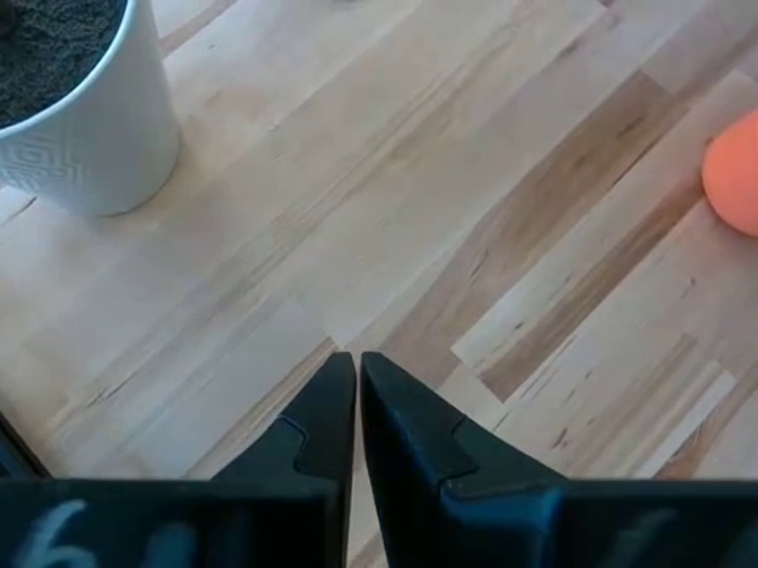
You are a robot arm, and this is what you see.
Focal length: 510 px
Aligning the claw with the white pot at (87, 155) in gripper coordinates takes 0.111 m left and 0.034 m up.
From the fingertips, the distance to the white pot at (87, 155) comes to 0.179 m.
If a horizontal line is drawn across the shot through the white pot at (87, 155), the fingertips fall below it.
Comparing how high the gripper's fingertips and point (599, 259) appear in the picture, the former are lower.
